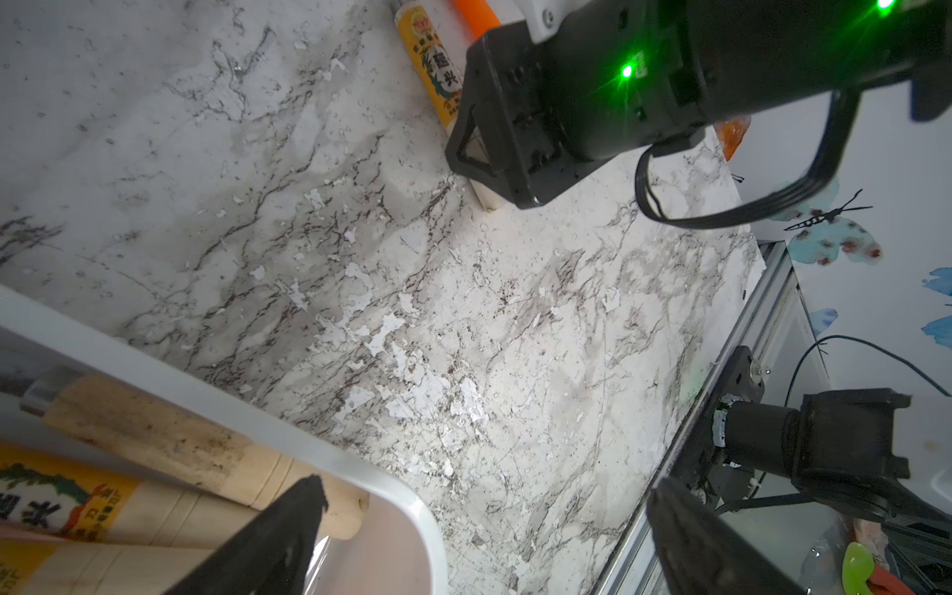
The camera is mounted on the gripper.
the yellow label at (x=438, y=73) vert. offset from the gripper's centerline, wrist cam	11.4 cm up
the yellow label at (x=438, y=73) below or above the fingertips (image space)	above
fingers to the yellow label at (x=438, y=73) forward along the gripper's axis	19.2 cm
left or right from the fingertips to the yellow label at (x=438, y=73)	left
